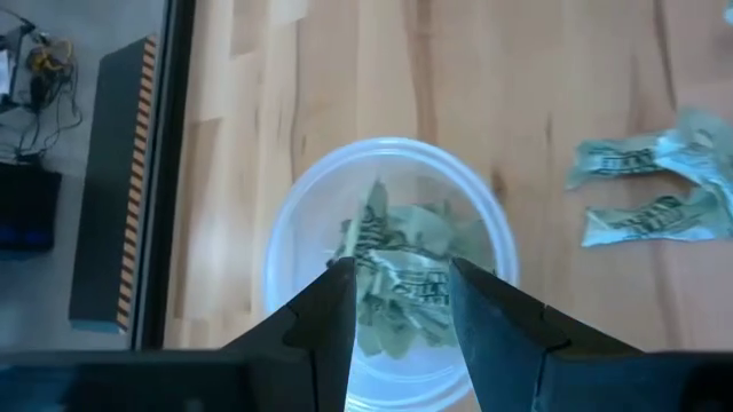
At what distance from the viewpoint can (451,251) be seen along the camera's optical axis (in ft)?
0.514

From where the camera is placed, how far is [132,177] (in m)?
1.749

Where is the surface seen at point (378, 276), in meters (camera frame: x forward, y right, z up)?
(0.161, 0.004, -0.029)

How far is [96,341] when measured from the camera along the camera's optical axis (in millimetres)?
1711

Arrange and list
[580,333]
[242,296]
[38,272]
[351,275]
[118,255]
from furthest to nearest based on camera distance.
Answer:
[38,272] → [118,255] → [242,296] → [351,275] → [580,333]

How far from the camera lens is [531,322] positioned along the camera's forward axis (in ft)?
0.220

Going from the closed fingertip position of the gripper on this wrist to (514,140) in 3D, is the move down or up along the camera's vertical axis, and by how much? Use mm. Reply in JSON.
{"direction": "up", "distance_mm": 58}

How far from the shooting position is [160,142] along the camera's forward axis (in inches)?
12.83

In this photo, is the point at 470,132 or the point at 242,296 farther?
the point at 242,296

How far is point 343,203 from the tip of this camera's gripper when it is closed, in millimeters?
66

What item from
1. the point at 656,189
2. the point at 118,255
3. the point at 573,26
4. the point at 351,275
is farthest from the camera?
the point at 118,255

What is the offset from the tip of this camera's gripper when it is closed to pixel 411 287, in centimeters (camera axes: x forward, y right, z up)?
(4.8, 0.8, -1.4)

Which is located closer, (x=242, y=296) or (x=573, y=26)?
(x=573, y=26)

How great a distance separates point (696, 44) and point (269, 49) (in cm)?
27.7

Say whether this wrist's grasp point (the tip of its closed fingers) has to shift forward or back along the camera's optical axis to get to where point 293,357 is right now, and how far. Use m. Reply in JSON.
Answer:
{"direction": "back", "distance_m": 0.056}

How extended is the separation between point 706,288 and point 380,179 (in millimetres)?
151

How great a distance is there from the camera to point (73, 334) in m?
1.800

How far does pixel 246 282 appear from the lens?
0.279 meters

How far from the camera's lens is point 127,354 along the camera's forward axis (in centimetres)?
3.6

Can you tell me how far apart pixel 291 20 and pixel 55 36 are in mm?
2934

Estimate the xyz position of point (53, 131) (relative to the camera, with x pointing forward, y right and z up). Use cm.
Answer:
(217.4, -187.7, 46.5)

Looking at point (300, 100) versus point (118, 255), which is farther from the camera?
point (118, 255)

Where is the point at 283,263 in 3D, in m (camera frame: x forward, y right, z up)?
(0.167, -0.039, -0.024)

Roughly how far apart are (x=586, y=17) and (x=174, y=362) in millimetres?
245

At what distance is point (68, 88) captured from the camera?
7.113 feet

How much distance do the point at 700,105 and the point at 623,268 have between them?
0.084 meters

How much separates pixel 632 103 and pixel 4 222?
2.589m
